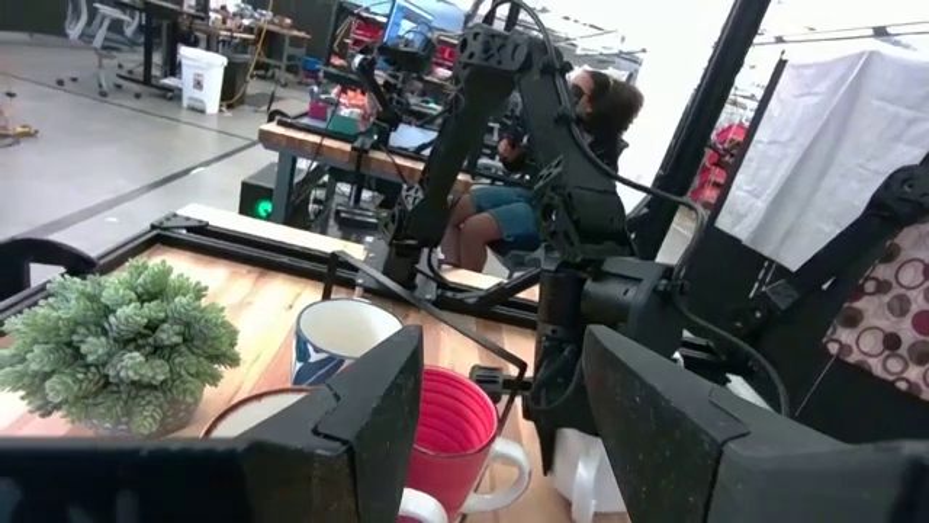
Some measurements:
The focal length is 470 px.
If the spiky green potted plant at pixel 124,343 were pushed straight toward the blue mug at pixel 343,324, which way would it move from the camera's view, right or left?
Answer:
Right
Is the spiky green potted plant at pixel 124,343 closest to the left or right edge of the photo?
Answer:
Left
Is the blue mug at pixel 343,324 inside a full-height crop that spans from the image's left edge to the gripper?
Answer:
Yes
